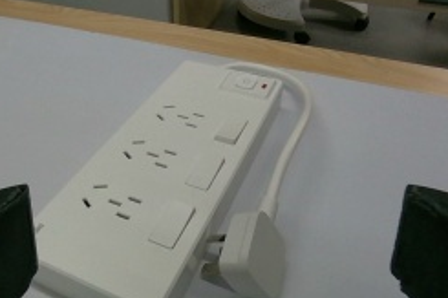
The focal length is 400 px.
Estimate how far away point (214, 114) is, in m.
0.278
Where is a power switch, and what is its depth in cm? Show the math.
Position in the image: (176, 212)
Edges: (157, 216), (183, 229)
Span in the image = √((183 - 157)² + (229 - 216)²) = 29 px
Actual span ≈ 1.6 cm
Depth = focal length × actual span / span in the image = 400 × 1.6 / 29 = 22.1 cm
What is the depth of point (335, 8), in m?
1.867
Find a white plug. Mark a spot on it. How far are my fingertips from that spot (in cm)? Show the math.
Where the fingertips would meet: pixel (208, 196), depth ≈ 11.2 cm
White plug: pixel (249, 269), depth ≈ 18.0 cm
Forward = object depth - fingertip depth = 18.0 - 11.2 = 6.8 cm
Right of the fingertips ≈ 2.4 cm
Down from the fingertips ≈ 3.7 cm
Total distance = √(forward² + right² + down²) = √(6.8² + 2.4² + 3.7²) = 8.1 cm
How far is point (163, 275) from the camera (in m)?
0.186
